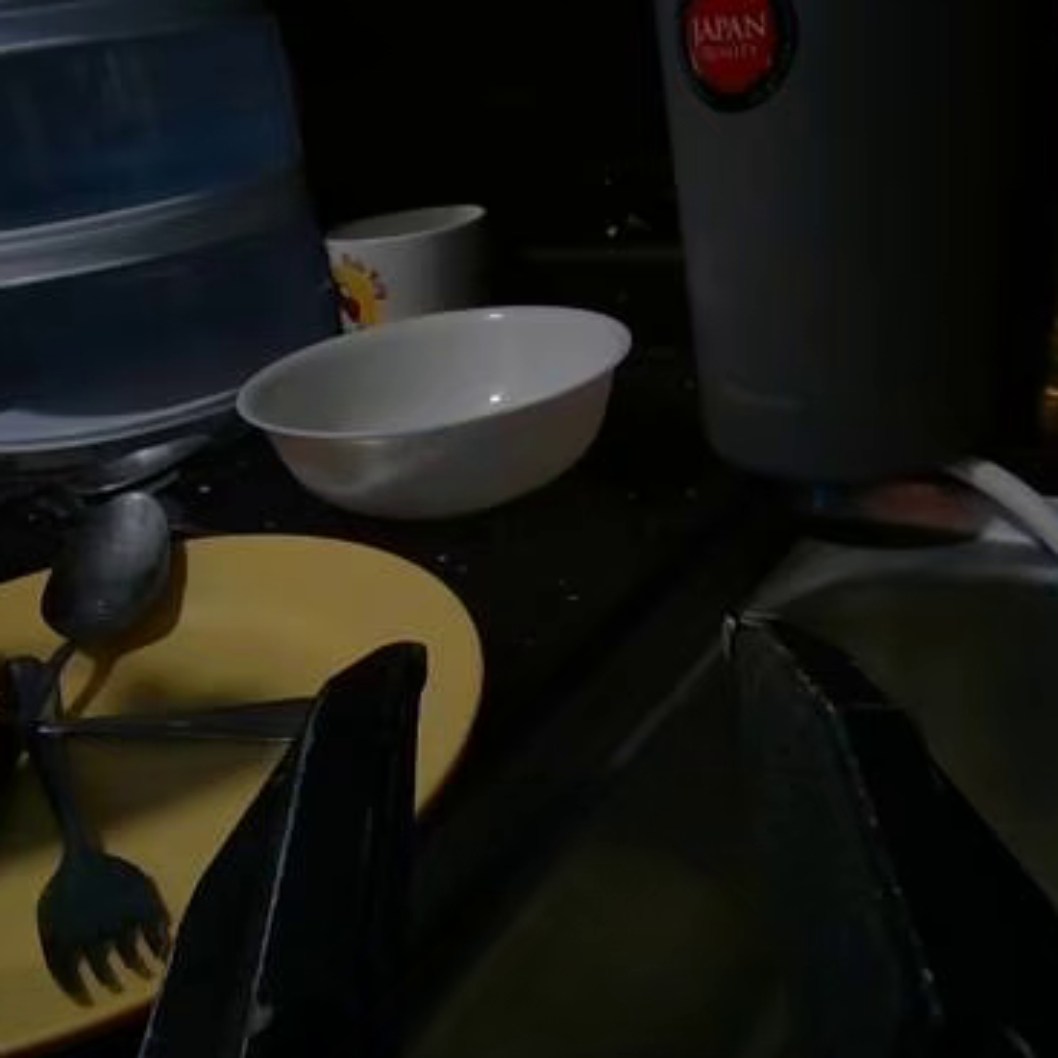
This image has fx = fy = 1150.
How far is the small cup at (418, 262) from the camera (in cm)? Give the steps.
Real span: about 7.7 cm
Opposite edges: (336, 278), (486, 249)
Span in pixels = sqrt((486 - 336)^2 + (278 - 249)^2) = 153 px
Distance = focal length * real span / span in pixels = 1150 * 7.7 / 153 = 57.9 cm
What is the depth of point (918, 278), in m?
0.384
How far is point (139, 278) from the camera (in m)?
0.557
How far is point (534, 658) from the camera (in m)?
0.335
